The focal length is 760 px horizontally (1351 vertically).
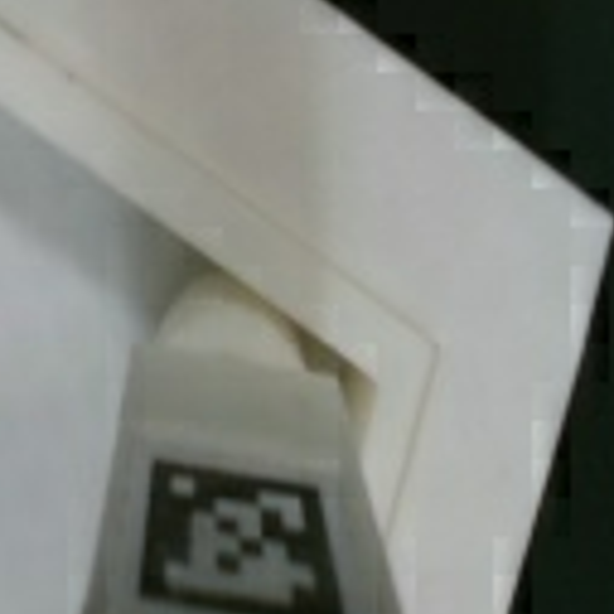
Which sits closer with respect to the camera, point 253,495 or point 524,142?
point 253,495

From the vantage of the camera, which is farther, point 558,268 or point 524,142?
point 524,142

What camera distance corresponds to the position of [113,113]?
4.54 inches

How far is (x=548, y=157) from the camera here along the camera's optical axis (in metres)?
0.149

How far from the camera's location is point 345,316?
0.121m

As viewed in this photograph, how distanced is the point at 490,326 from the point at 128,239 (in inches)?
2.61

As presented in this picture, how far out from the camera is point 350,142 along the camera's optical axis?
119 mm

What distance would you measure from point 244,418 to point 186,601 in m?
0.030

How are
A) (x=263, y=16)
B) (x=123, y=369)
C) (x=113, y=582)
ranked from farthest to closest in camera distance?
(x=123, y=369) > (x=263, y=16) > (x=113, y=582)

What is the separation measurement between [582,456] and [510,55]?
0.046 m

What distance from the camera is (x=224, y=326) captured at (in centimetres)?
12.6

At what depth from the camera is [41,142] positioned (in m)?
0.140

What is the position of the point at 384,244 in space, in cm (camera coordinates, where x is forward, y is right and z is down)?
(12.1, 1.2, -0.5)

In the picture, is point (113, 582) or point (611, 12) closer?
point (113, 582)

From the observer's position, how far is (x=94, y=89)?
115mm

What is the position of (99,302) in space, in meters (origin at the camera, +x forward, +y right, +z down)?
(0.144, -0.040, -0.001)

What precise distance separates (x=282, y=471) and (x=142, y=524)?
0.020 meters

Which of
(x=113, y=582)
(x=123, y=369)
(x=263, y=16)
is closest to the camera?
(x=113, y=582)

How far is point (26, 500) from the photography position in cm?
14.7

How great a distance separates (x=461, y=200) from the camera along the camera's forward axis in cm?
12.1

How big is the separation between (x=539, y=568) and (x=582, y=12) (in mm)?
60

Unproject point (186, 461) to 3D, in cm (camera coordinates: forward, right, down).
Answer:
(9.1, -1.5, 1.1)

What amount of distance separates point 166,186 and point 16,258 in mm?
42
